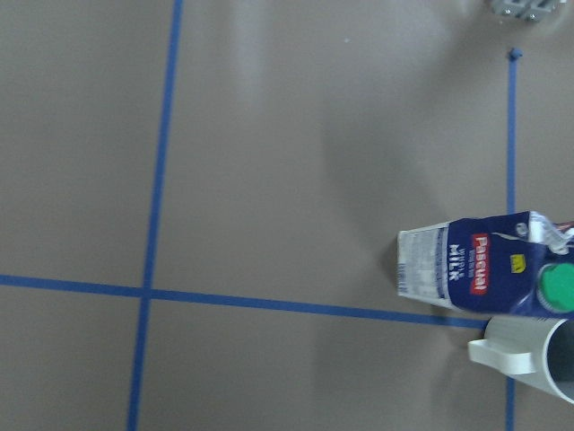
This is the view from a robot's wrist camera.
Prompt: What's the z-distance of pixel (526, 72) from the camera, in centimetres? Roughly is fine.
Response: 51

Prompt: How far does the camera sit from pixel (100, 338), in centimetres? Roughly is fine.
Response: 42

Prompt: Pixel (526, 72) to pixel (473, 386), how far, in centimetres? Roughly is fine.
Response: 38

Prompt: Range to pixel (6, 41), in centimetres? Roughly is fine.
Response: 44

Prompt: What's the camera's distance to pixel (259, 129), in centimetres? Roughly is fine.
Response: 46

